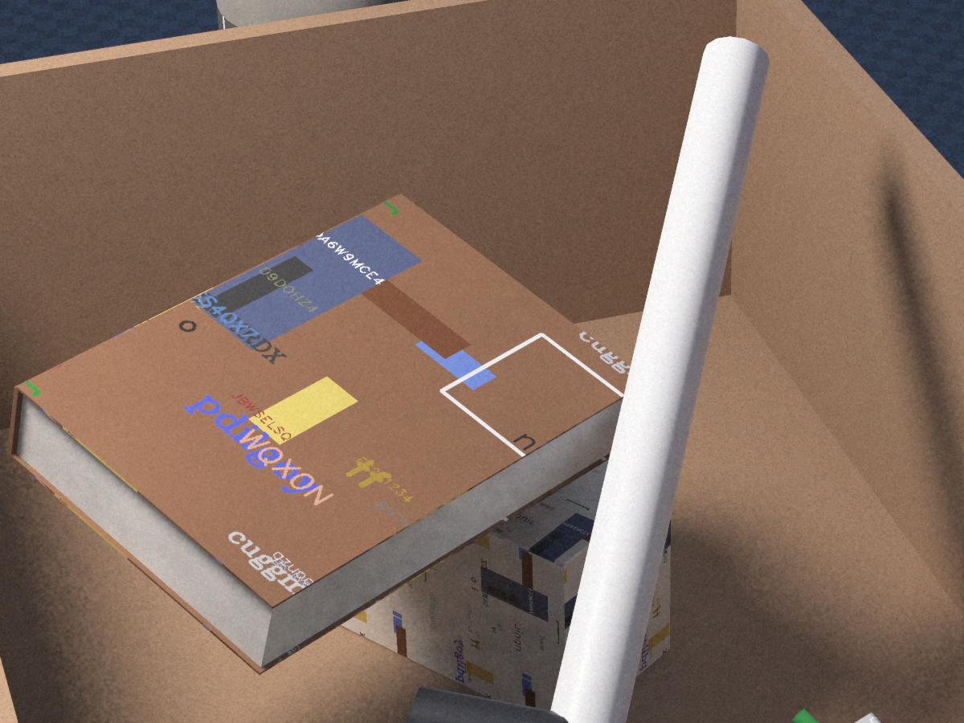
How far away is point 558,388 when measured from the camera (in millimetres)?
1059

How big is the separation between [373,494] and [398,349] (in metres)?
0.074

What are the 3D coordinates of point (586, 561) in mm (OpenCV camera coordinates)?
(35, 67, 1016)

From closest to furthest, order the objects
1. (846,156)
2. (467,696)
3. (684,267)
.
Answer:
(467,696) < (684,267) < (846,156)

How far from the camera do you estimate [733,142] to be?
3.600 feet

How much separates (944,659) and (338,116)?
34.3cm

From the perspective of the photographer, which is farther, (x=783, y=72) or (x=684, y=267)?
(x=783, y=72)

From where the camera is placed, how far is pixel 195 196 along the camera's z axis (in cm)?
127.9

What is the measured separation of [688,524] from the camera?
48.71 inches

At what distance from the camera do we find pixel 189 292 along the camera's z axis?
1.302 m

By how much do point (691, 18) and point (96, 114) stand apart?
25.9 centimetres

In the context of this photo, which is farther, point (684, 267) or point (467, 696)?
point (684, 267)

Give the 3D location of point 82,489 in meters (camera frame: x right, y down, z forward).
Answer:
(-0.133, 0.043, 1.010)

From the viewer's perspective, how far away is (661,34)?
1304 mm

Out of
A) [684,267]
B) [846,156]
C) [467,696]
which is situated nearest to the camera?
[467,696]

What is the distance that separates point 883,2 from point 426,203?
1808 mm

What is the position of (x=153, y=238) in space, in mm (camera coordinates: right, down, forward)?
(-139, -52, 1283)

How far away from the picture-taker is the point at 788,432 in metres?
1.291

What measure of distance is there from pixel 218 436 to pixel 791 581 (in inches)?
11.52

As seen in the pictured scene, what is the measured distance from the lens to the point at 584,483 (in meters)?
1.126

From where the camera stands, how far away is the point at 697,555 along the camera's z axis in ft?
3.999

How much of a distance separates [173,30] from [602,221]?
1749 mm
